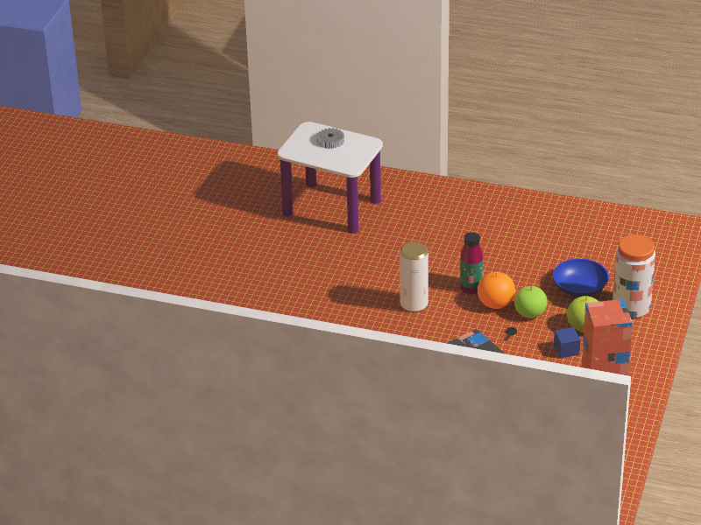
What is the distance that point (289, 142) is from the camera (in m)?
4.25

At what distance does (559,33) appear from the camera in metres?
6.17

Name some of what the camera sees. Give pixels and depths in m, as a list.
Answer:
- can [414, 276]: 3.994 m
- bowl [580, 276]: 4.120 m

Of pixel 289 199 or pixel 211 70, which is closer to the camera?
pixel 289 199

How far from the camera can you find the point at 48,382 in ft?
11.28

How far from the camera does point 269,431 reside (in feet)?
11.01

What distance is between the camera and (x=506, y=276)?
4031 mm

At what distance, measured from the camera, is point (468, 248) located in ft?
13.24

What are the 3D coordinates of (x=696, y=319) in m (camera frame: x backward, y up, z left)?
(-5.130, -0.139, -0.836)

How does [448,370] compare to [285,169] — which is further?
[285,169]

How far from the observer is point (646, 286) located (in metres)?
3.98

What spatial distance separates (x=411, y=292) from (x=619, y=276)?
391 millimetres

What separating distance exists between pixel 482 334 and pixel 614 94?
2.08 meters

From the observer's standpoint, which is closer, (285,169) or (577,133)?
(285,169)

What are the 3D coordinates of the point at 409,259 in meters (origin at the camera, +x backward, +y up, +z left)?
(-3.971, 0.006, -0.111)

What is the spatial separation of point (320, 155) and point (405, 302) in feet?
1.23

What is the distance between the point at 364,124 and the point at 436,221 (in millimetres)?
1187

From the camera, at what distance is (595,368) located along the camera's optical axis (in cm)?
374.7
